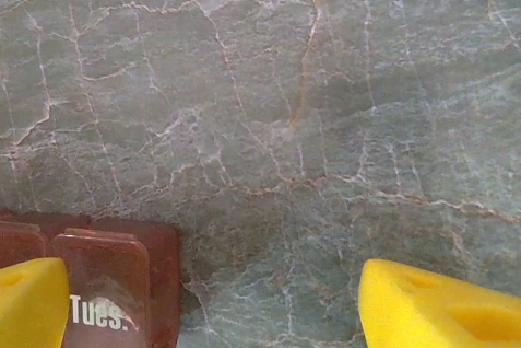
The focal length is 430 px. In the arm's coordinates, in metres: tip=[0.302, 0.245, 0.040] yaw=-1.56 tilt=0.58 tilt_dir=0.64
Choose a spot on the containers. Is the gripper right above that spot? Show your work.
Containers: pixel (110, 276)
Going straight down, the gripper lands at: (245, 250)
Offset right in the image ≈ -0.026 m
Offset up in the image ≈ -0.002 m
Image right, in the arm's axes = (cos(yaw), sin(yaw)) = (cos(-1.56), sin(-1.56)) = (0.011, -1.000)
Image up, in the arm's axes = (-sin(yaw), cos(yaw)) = (1.000, 0.011)
Move = offset right × image right + offset up × image up = -0.026 × (0.011, -1.000) + (-0.002) × (1.000, 0.011) = (-0.002, 0.026) m
Goal = tip + move = (0.302, 0.245) + (-0.002, 0.026) = (0.300, 0.271) m
Length of the move = √((-0.002)² + 0.026²) = 0.026 m
Lined up (within 0.02 m)? 0.026 ≥ 0.02, so no
